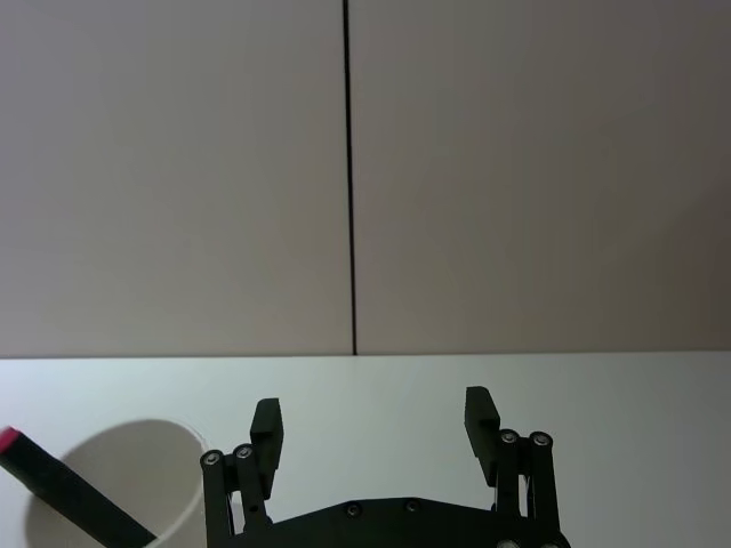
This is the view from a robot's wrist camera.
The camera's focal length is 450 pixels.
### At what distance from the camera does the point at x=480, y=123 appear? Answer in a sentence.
The depth is 363 mm.

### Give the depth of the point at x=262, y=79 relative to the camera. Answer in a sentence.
I'd estimate 346 mm.

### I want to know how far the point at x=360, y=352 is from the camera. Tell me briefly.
Close to 509 mm.

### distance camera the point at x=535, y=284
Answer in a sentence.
It's roughly 453 mm from the lens.

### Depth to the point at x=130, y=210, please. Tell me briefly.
410 mm from the camera.

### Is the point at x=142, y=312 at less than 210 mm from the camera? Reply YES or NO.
NO

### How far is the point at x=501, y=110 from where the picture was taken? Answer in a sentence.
That's 357 mm.

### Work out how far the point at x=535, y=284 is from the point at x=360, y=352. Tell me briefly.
Best guess: 201 mm.

